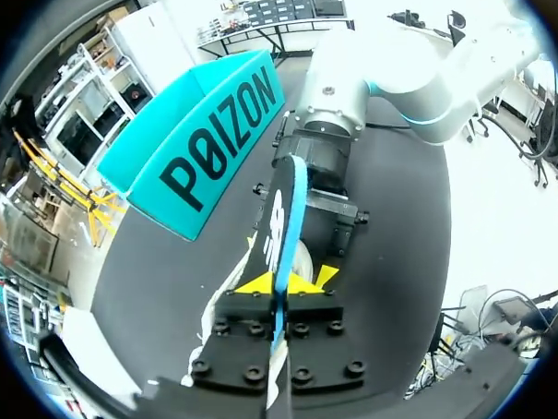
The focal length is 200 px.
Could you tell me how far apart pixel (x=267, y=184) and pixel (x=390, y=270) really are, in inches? 9.6in
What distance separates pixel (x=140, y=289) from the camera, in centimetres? 30.1cm
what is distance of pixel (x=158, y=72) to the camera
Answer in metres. 1.945m
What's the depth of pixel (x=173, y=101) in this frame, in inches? 17.2in
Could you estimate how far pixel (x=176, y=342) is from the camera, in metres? 0.237m
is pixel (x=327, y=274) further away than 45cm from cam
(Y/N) N
